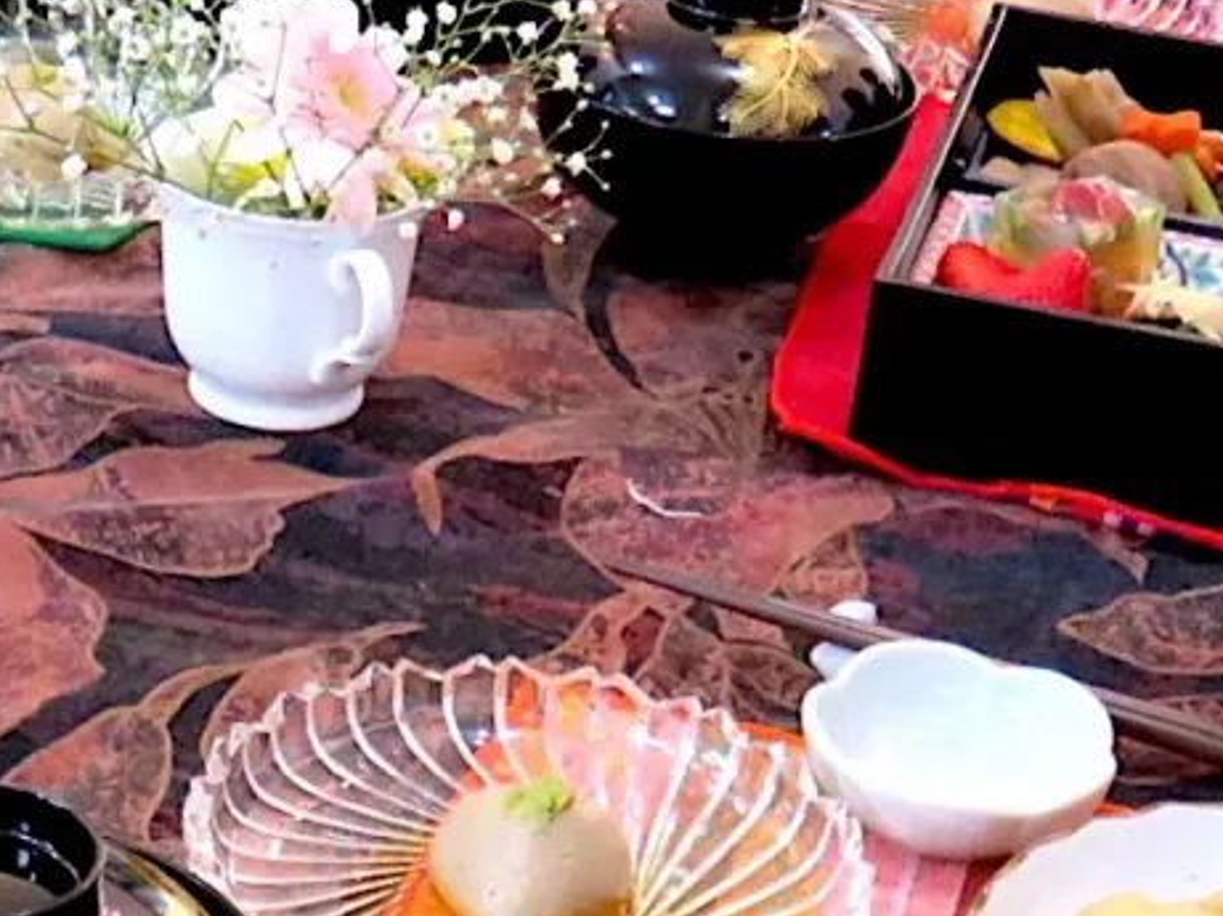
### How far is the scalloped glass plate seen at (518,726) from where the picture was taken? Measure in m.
I'd estimate 1.094 metres.

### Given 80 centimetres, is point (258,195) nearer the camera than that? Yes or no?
No

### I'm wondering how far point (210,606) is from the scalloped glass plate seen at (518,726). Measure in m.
Close to 0.092 metres.

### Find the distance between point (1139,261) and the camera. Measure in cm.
About 123.7 centimetres.

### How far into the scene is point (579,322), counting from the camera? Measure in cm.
I'd say 129.6 centimetres.

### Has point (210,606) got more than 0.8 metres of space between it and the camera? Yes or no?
Yes

